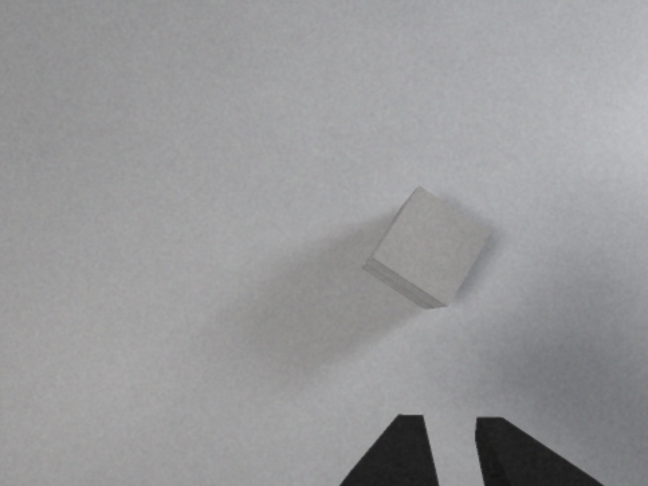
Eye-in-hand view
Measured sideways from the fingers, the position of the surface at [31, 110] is 7.6 in to the left.
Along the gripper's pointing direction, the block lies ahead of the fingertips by 4.6 in.
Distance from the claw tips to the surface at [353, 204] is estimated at 6.5 in.
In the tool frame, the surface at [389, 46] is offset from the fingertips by 0.4 in to the left, 4.1 in up and 8.1 in forward.
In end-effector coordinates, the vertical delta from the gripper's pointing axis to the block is 0.3 in up.
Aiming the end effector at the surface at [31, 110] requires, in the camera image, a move up.
